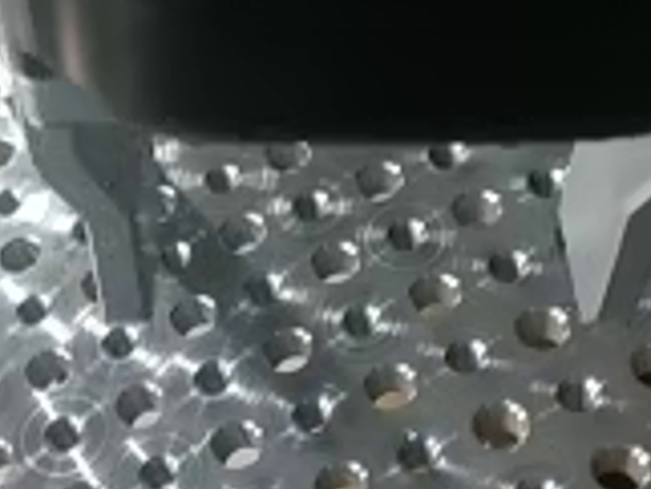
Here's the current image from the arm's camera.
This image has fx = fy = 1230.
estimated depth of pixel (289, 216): 238 mm
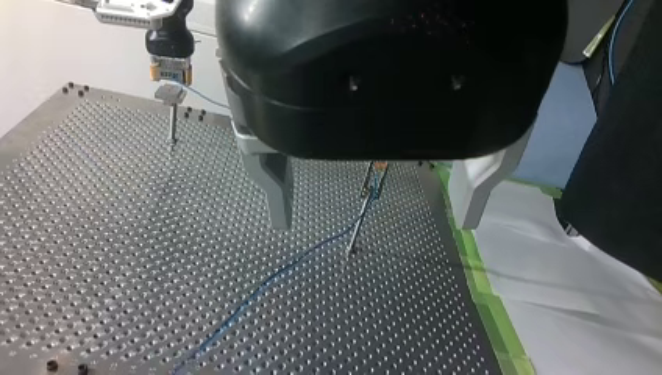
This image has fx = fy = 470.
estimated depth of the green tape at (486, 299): 751 mm
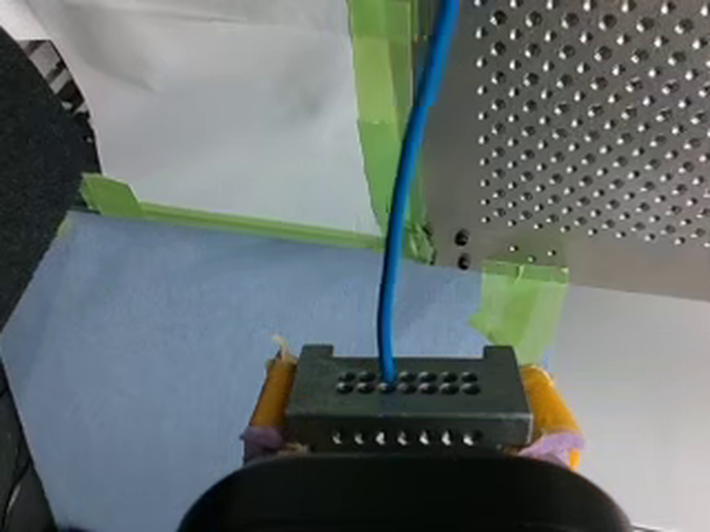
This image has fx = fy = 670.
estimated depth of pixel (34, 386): 836 mm
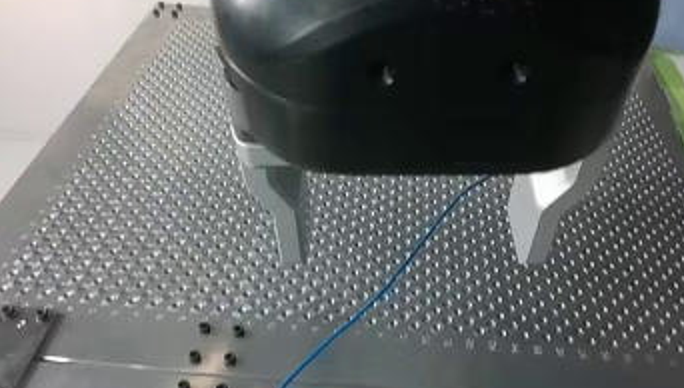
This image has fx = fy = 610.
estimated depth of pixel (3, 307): 546 mm
